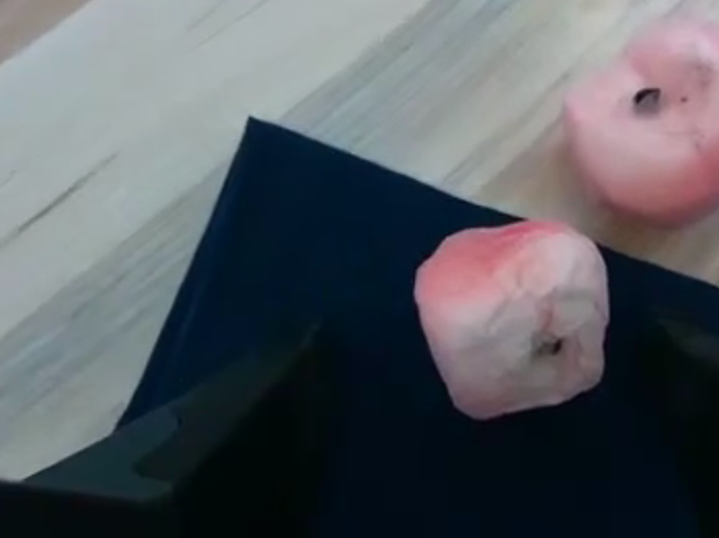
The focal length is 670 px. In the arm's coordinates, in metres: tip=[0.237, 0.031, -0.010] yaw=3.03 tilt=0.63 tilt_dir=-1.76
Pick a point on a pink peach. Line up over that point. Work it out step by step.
Pink peach: pixel (514, 319)
Going straight down, the gripper lands at: (480, 348)
Error right in the picture ~ 0.002 m
Error up in the picture ~ 0.001 m
Picture right, in the arm's axes = (cos(yaw), sin(yaw)) = (cos(3.03), sin(3.03)) = (-0.994, 0.111)
Picture up, in the arm's axes = (-sin(yaw), cos(yaw)) = (-0.111, -0.994)
Move = error right * picture right + error up * picture up = 0.002 * (-0.994, 0.111) + 0.001 * (-0.111, -0.994) = (-0.002, -0.001) m
New position = tip + move = (0.237, 0.031) + (-0.002, -0.001) = (0.235, 0.030) m
Length of the move = sqrt((-0.002)**2 + (-0.001)**2) = 0.002 m
Lined up before the move (within 0.02 m)? 0.002 < 0.02, so yes
